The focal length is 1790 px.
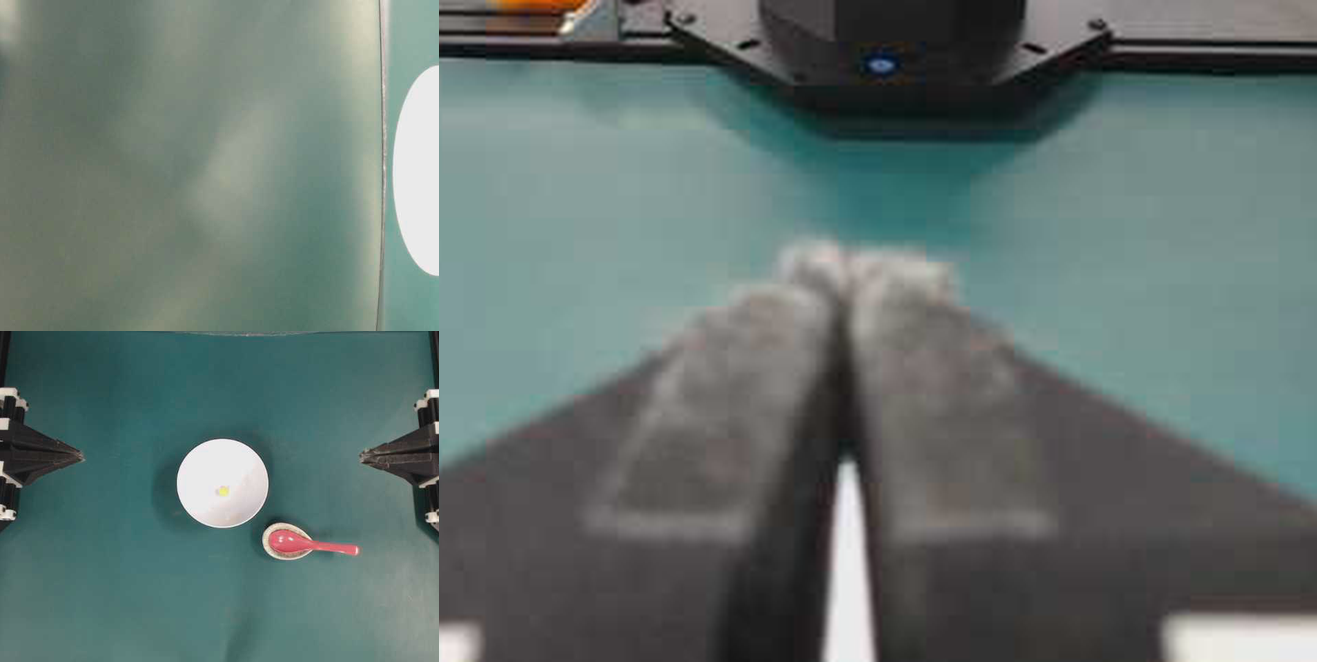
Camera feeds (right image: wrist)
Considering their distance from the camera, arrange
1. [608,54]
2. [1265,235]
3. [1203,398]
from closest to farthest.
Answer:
[1203,398]
[1265,235]
[608,54]

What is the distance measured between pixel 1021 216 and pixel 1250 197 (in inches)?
3.82

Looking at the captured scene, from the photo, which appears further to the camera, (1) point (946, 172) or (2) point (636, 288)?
(1) point (946, 172)

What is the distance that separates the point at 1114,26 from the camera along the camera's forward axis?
2.829 ft

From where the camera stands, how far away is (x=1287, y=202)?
73.0 cm

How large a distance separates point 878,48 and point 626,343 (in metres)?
0.211

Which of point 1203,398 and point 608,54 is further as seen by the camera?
point 608,54

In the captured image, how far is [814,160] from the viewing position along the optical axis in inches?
29.39

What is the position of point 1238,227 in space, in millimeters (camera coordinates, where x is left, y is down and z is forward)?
(-144, -41, 715)

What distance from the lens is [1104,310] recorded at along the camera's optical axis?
665 mm

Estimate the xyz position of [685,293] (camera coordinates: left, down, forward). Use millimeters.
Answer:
(72, -14, 665)

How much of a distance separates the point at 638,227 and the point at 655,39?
0.157m

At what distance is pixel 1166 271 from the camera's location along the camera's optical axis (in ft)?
2.254

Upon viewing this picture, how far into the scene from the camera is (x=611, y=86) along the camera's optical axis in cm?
79.6

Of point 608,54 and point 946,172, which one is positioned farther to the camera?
point 608,54

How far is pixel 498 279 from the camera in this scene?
2.196 feet

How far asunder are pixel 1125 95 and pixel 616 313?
274mm

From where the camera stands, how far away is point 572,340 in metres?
0.639

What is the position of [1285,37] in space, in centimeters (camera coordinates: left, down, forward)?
(-19.6, -14.1, 85.5)

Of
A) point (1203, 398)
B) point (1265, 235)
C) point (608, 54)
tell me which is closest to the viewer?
point (1203, 398)

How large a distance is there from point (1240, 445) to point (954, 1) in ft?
0.863

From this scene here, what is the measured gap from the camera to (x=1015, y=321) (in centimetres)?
65.7
